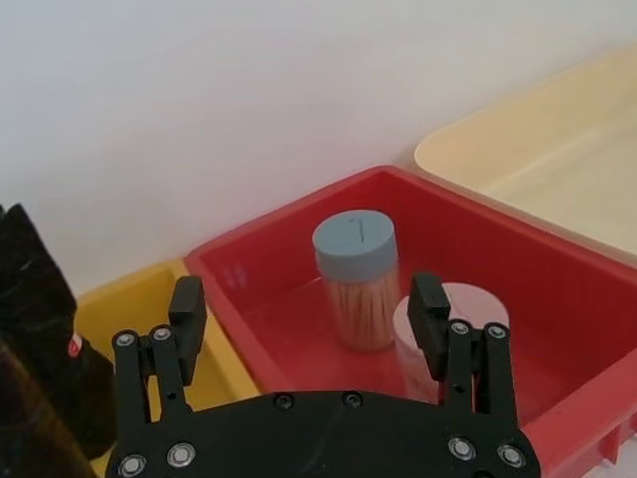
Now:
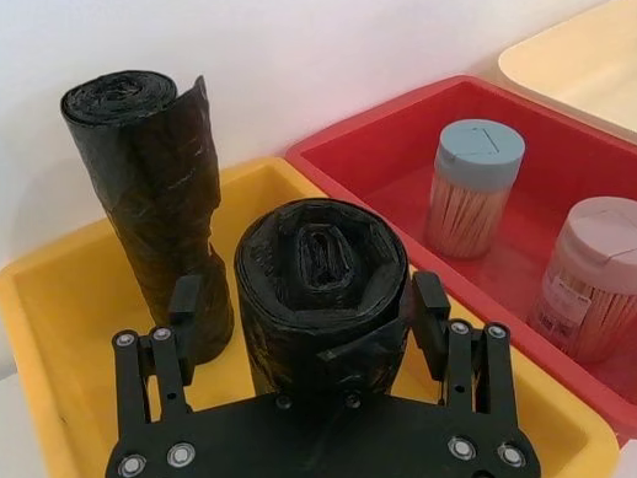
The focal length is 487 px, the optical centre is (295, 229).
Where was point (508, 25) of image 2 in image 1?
[431, 112]
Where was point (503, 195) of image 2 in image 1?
[381, 285]
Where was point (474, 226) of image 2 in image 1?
[362, 318]
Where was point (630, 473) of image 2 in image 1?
out of view
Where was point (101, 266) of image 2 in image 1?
hidden
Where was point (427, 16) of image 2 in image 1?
[327, 117]
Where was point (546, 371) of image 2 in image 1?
hidden
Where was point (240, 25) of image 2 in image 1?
[125, 150]
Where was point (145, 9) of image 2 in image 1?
[32, 149]
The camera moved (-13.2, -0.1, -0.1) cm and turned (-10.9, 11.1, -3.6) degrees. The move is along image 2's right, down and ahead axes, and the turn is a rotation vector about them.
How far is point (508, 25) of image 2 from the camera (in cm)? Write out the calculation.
In image 1: (431, 112)
Lens distortion: small
Corrected for the turn = (431, 112) rotated by (10.9, -11.1, 3.6) degrees = (349, 21)
Disparity in x = 349 − 508 = -159 px
Pixels from centre = 349 − 295 = 54 px
Depth = (focal length × move right − pixels from centre × move ahead) ÷ disparity = (487 × (-13.2) − 54 × (-0.1)) ÷ (-159) = (-6428.4 − (-5.4)) ÷ (-159) = -6423 ÷ (-159) = 40.4 cm
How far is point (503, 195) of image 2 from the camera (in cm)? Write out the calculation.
In image 1: (381, 285)
Lens distortion: small
Corrected for the turn = (381, 285) rotated by (10.9, -11.1, 3.6) degrees = (285, 194)
Disparity in x = 285 − 503 = -218 px
Pixels from centre = 285 − 295 = -10 px
Depth = (focal length × move right − pixels from centre × move ahead) ÷ disparity = (487 × (-13.2) − (-10) × (-0.1)) ÷ (-218) = (-6428.4 − 1) ÷ (-218) = -6429.4 ÷ (-218) = 29.5 cm
